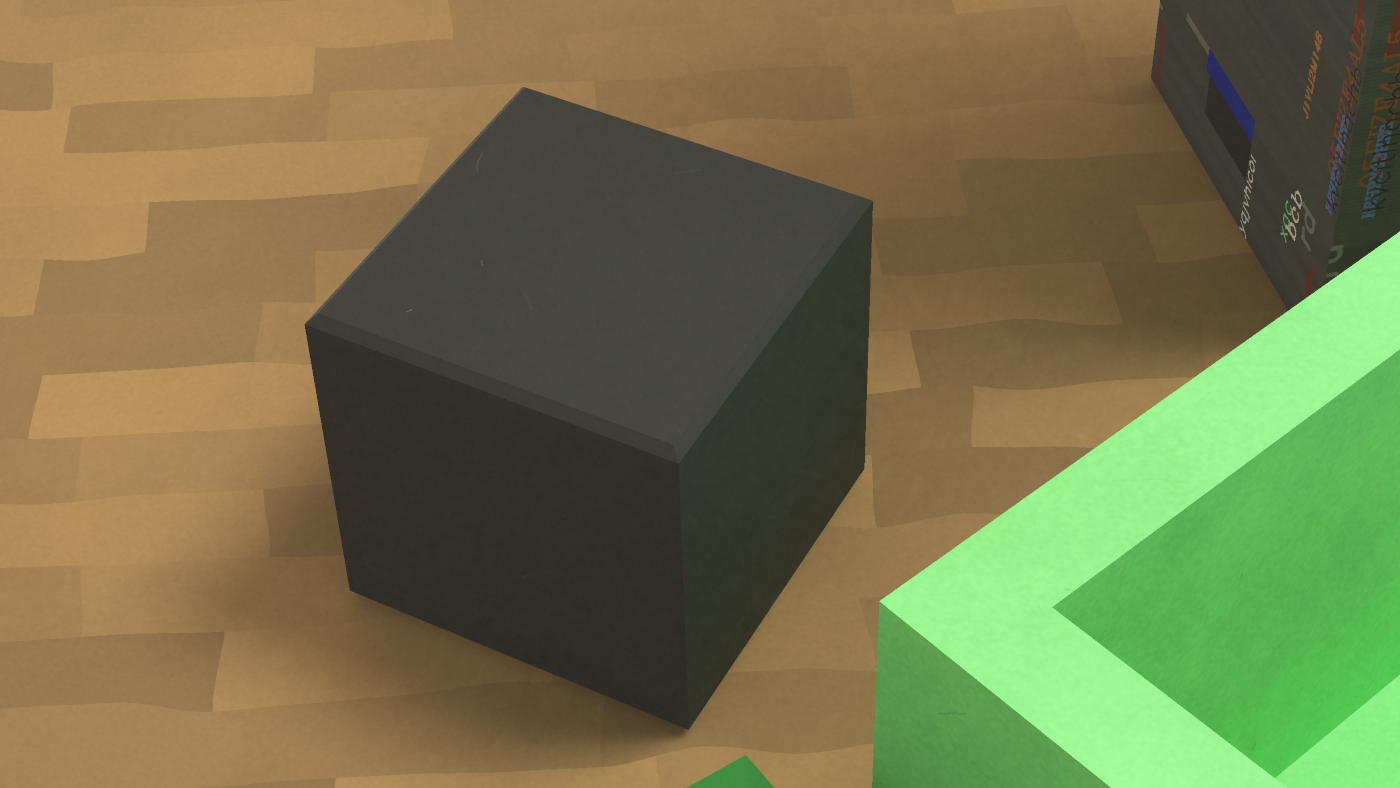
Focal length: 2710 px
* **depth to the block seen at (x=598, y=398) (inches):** 12.9
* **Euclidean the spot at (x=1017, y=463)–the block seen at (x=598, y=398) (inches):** 3.5
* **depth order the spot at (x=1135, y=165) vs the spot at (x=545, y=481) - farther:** spot at (x=1135, y=165)
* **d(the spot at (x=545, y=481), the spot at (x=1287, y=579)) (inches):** 3.6
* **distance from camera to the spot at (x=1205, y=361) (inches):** 16.1
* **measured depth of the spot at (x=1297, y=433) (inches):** 11.6
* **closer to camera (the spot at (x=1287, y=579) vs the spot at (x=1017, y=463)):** spot at (x=1287, y=579)
